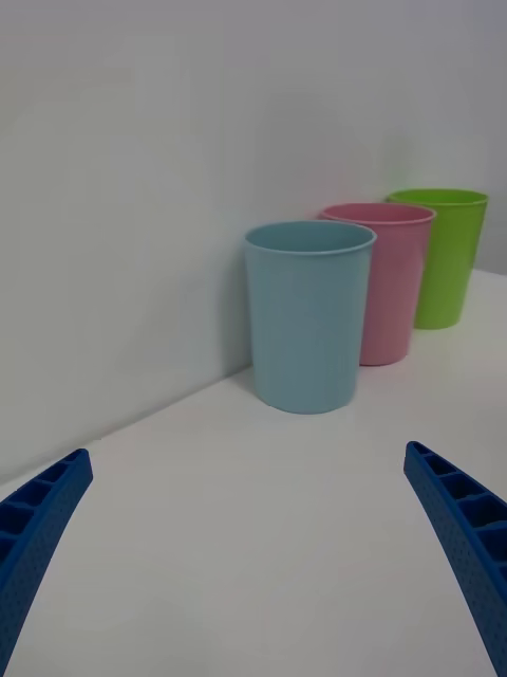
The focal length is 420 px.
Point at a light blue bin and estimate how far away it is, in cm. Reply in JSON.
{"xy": [307, 314], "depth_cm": 48.8}
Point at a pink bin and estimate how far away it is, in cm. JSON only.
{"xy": [386, 281], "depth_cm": 58.7}
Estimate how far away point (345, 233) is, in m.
0.562
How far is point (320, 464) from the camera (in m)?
0.479
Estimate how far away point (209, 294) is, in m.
0.574
